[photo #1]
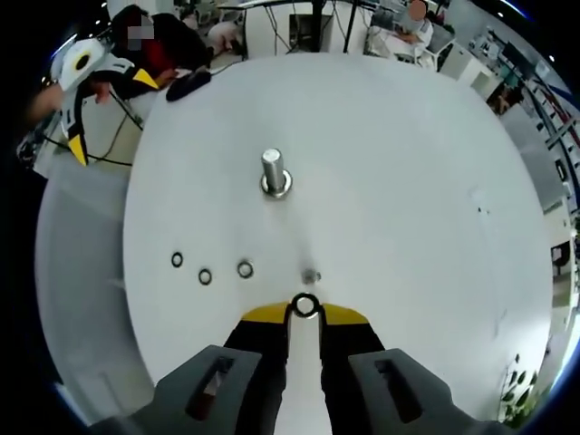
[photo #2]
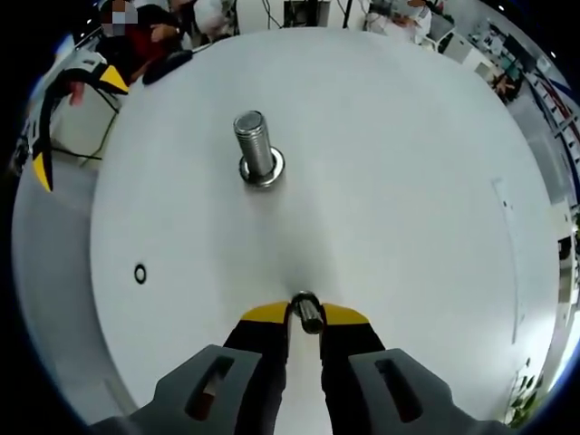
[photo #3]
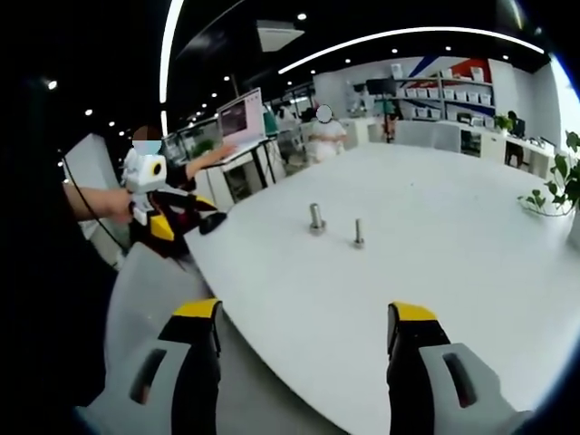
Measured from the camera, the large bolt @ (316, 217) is 39.4 cm away.
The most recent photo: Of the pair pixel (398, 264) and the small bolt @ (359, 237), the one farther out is the small bolt @ (359, 237).
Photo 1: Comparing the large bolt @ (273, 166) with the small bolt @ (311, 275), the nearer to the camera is the large bolt.
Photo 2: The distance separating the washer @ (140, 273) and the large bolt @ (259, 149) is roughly 15.9 cm.
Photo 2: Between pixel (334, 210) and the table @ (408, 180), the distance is 8.4 cm.
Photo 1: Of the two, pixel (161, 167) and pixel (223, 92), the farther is pixel (223, 92).
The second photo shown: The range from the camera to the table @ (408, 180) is 16.1 cm.
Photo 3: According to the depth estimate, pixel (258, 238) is 44.8 cm from the camera.
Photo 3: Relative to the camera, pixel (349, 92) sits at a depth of 394.7 cm.
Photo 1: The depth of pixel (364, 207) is 22.0 cm.
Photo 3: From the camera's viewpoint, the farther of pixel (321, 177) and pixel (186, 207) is pixel (321, 177).
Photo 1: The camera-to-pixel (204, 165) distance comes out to 23.7 cm.
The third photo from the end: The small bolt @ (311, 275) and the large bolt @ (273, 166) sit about 11.5 cm from each other.
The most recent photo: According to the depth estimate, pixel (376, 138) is 354.9 cm from the camera.
